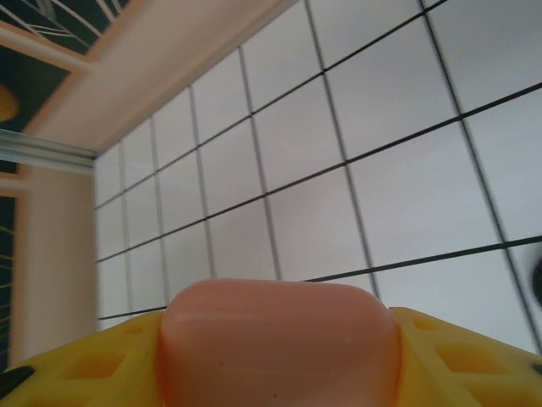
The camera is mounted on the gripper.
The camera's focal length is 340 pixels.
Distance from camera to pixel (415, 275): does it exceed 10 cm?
yep
